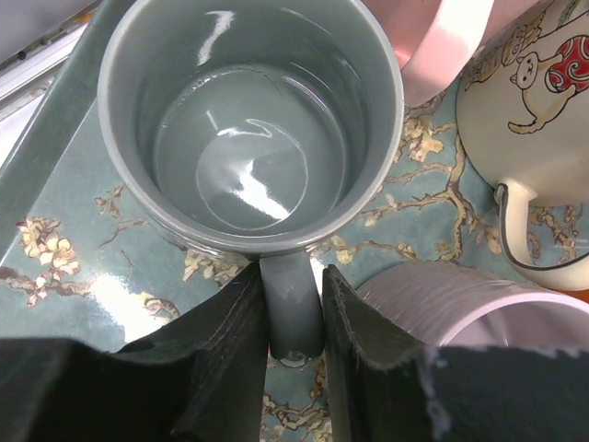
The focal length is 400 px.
Looking from the camera, should the label 'the white cartoon mug at (574,94) is on the right of the grey mug at (249,89)' be rejected?

no

Cutting the photo along a vertical line between the white cartoon mug at (574,94) and the grey mug at (249,89), which half, left or right, would the grey mug at (249,89) end up in?

left

When the teal blossom-patterned tray at (65,266) is dragged toward the photo's centre, which side of it trails, left or right?

left

Swinging the camera right or left would put the teal blossom-patterned tray at (65,266) closer to the centre of view. Which is it?

left

